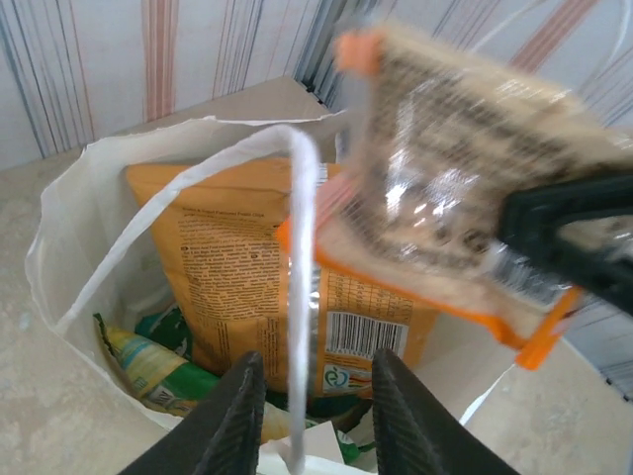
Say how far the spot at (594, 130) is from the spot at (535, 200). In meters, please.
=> around 0.022 m
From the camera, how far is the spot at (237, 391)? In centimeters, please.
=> around 6.9 cm
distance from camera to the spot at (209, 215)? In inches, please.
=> around 6.9 in
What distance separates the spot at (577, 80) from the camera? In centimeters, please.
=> around 44.1 cm
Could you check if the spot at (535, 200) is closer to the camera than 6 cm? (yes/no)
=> no
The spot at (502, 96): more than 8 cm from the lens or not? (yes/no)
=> yes
